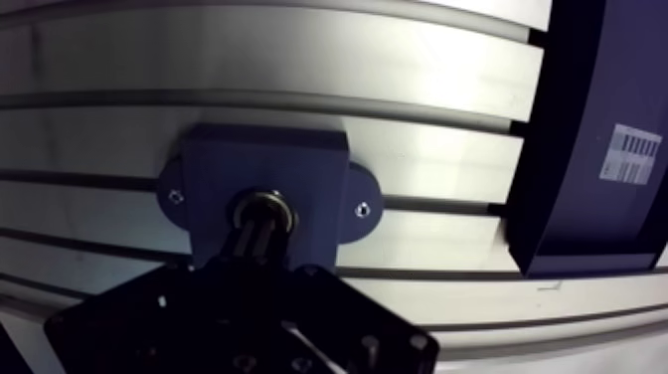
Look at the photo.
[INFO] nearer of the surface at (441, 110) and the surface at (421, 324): surface at (441, 110)
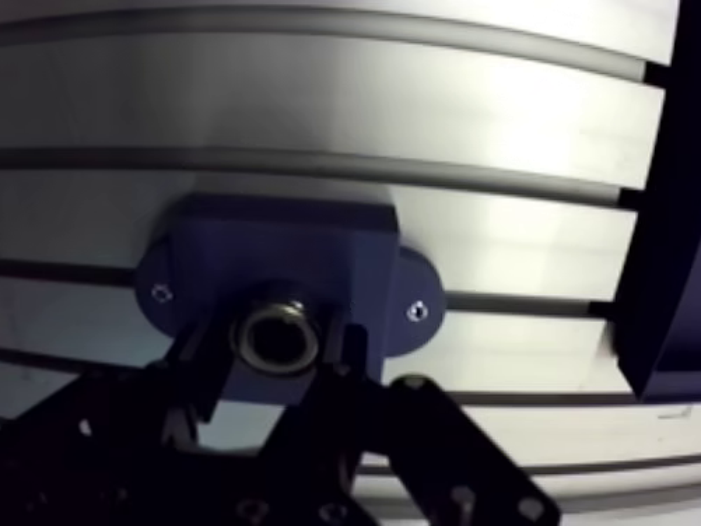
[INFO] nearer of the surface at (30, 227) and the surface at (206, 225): surface at (206, 225)
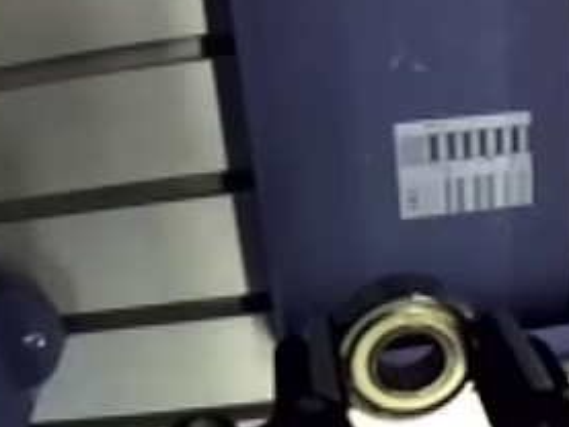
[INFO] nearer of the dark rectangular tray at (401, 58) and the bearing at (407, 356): bearing
